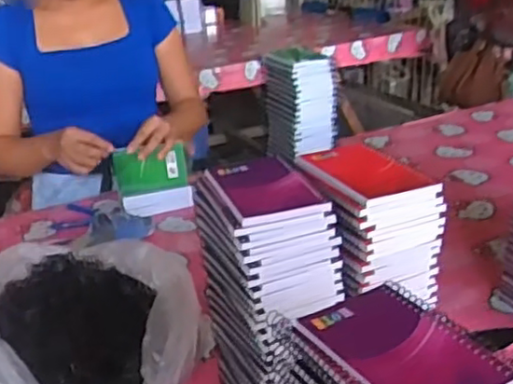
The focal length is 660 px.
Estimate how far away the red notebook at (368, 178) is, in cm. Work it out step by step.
Edge pixels: (295, 161), (442, 190)
True size ≈ 14.1 cm
Size in the image = √((442 − 295)² + (190 − 161)²) = 150 px
Distance = focal length × true size ÷ size in the image = 660 × 14.1 ÷ 150 = 62.0 cm
